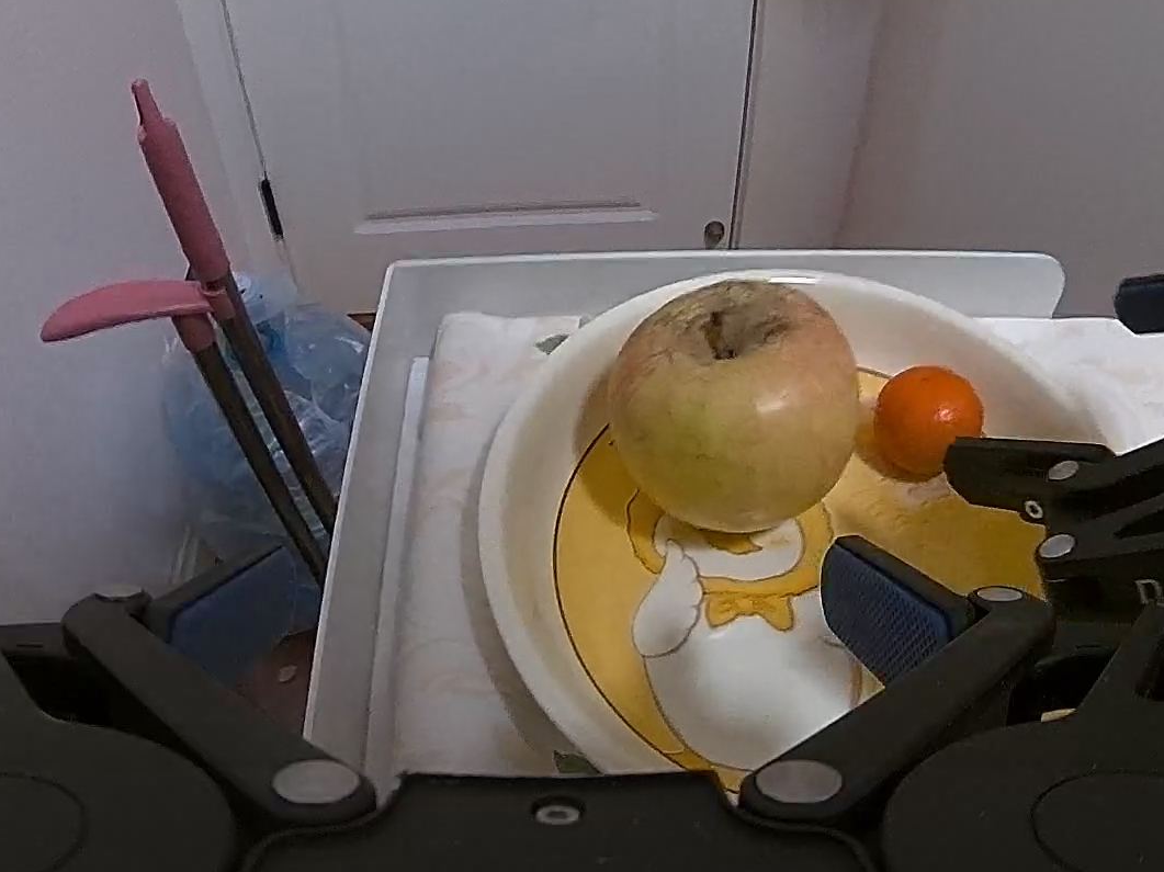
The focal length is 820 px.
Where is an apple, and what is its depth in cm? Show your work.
Location: (735, 401)
Opposite edges: (622, 457), (854, 357)
Size in the image = √((854 - 622)² + (457 - 357)²) = 253 px
Actual size ≈ 6.8 cm
Distance = focal length × actual size / size in the image = 820 × 6.8 / 253 = 22.0 cm
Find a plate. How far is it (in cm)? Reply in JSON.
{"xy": [524, 479], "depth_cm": 23.1}
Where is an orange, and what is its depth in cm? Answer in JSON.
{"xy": [927, 419], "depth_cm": 23.7}
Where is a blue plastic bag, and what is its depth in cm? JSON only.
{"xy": [325, 371], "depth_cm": 81.1}
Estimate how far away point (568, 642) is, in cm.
21.2
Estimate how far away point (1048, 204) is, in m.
0.705
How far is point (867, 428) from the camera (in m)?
0.266
